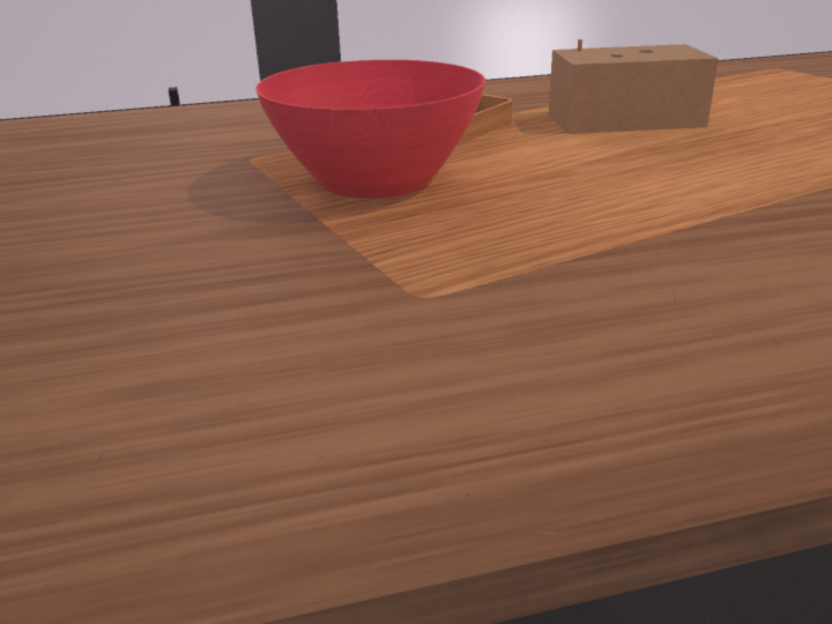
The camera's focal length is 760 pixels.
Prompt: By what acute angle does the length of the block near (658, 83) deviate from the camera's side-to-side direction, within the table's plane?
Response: Approximately 5 deg

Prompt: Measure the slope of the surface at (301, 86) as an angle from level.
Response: Approximately 70 deg

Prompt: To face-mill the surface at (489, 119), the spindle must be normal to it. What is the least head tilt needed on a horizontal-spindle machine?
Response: Approximately 0 deg

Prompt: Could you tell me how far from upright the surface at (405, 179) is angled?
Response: Approximately 36 deg

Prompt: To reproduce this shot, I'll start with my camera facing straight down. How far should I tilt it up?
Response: Approximately 61 deg

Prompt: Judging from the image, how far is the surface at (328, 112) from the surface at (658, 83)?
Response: Approximately 34 centimeters

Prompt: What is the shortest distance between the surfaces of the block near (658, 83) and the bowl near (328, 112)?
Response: Approximately 12 centimeters

